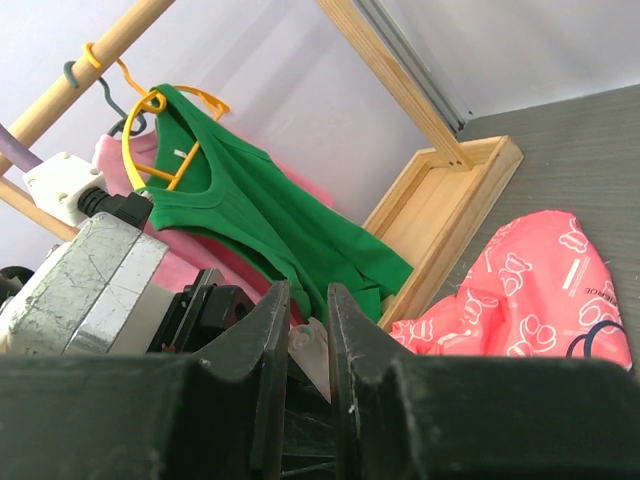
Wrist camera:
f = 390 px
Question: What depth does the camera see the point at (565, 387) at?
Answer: 0.032 m.

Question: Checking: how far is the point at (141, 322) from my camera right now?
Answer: 0.148 m.

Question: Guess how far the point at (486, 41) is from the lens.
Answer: 0.728 m.

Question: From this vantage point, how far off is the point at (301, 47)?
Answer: 0.772 m.

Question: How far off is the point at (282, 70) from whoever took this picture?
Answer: 0.763 m.

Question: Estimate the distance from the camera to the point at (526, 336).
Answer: 0.410 m.

